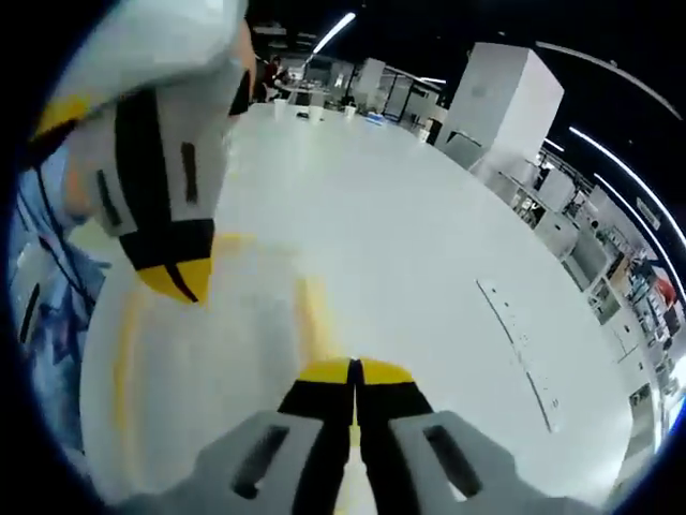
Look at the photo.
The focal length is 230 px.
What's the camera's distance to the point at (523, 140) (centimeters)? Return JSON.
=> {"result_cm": 202.3}
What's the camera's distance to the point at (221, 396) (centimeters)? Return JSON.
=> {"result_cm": 13.7}
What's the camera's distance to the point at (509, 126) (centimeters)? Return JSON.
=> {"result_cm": 187.4}
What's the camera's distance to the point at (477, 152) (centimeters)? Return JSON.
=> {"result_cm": 128.4}
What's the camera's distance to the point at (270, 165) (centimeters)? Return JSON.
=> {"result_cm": 45.1}
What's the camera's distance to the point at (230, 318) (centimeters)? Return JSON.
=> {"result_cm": 19.2}
